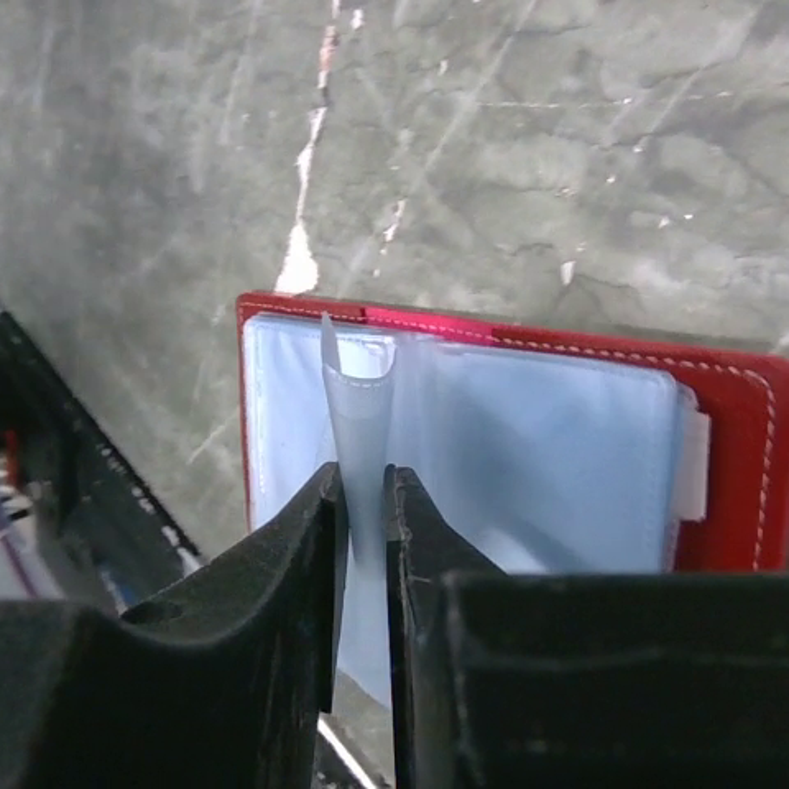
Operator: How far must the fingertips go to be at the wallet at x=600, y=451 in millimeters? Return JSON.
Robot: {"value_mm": 48}
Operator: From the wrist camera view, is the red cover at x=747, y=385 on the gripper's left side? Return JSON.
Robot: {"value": false}
